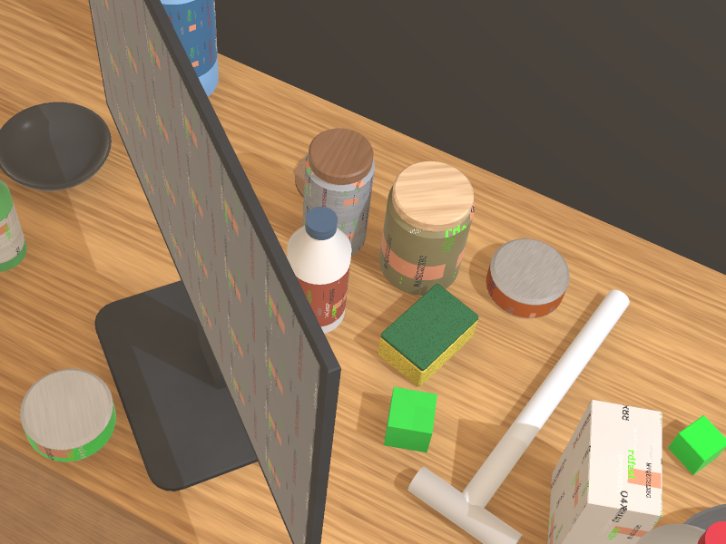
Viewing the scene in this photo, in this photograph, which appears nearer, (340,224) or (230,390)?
(230,390)

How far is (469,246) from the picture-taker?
1198 millimetres

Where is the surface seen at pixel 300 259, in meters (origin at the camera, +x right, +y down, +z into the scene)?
(-0.059, -0.012, 1.028)

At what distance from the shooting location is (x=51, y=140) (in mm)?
1234

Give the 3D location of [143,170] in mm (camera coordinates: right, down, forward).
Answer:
(-203, -94, 1001)

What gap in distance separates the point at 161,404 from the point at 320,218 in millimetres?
241

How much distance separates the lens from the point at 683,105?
142.9cm

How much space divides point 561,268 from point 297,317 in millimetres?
597

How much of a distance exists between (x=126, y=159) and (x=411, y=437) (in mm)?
471

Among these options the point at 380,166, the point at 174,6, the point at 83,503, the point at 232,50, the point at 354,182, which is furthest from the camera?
the point at 232,50

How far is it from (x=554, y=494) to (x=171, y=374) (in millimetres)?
389

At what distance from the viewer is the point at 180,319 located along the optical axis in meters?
1.10

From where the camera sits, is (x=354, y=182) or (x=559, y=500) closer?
(x=559, y=500)

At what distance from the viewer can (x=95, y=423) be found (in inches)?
39.60

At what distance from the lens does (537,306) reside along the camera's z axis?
112.5cm

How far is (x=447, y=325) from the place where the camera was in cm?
108.9

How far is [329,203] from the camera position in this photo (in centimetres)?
108.8

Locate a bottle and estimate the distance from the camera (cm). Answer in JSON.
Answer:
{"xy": [322, 265], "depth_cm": 102.5}
